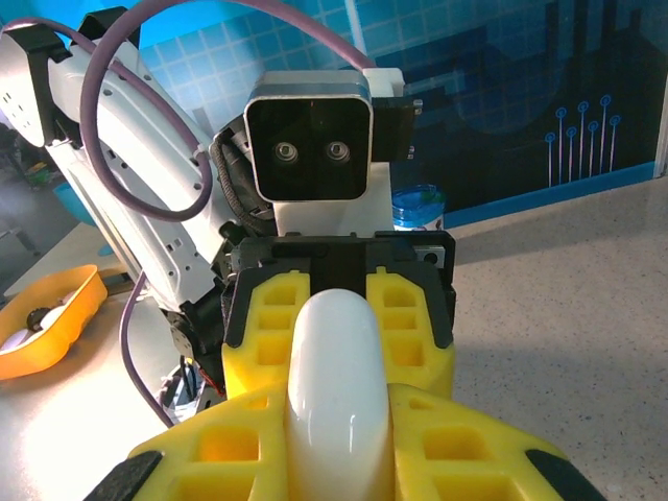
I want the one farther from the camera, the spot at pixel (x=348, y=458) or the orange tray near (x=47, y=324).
The orange tray near (x=47, y=324).
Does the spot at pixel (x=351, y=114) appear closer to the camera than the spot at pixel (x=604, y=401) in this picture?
Yep.
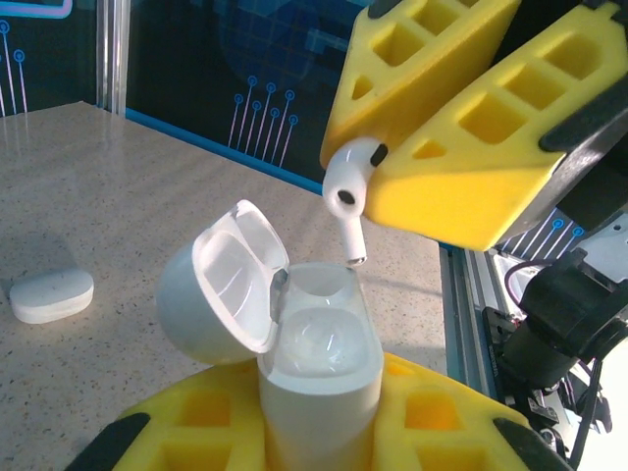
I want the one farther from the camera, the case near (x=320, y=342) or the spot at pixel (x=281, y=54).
The spot at pixel (x=281, y=54).
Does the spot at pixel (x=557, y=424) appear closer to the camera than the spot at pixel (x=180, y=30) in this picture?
Yep.
